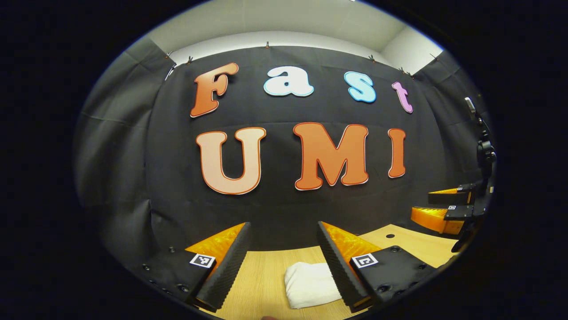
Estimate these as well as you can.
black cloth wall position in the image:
<284, 208>
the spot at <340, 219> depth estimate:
16 inches
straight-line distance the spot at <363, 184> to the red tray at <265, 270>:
No red tray in view
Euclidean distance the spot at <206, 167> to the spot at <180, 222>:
11 inches
